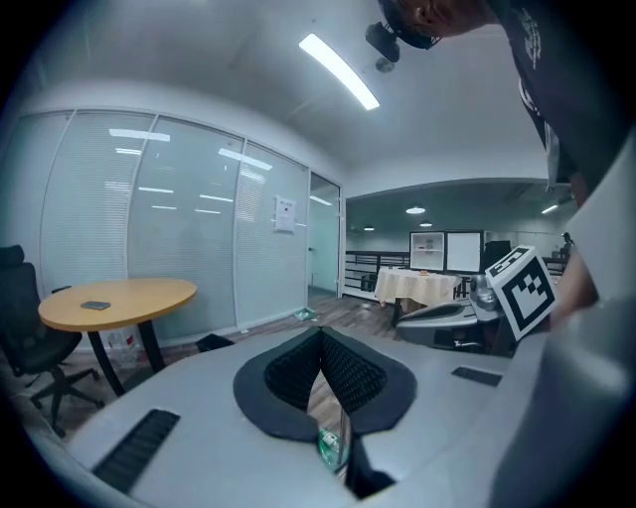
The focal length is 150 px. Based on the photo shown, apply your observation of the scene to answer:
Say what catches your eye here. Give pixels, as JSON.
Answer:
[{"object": "dustpan", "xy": [330, 448]}]

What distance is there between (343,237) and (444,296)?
2097 mm

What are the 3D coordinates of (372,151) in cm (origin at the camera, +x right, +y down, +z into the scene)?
(107.8, -203.6, 251.1)

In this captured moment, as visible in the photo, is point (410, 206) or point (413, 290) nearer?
point (413, 290)

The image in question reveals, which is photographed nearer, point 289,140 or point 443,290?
point 443,290

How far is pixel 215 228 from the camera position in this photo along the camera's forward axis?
4.488 feet

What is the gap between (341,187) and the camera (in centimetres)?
289.6

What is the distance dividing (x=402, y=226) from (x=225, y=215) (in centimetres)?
490.8

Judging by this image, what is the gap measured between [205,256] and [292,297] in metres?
1.28

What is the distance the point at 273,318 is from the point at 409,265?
186.2 cm

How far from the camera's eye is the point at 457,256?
120.7 cm

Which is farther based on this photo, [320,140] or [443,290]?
[320,140]

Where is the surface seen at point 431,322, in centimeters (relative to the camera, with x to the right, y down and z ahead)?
(12.6, 7.5, 13.4)

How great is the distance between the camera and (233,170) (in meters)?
1.44

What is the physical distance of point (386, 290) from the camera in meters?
1.58

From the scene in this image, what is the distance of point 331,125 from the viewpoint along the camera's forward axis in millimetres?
2019

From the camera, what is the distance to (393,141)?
2.11 meters

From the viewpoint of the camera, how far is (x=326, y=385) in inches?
35.09
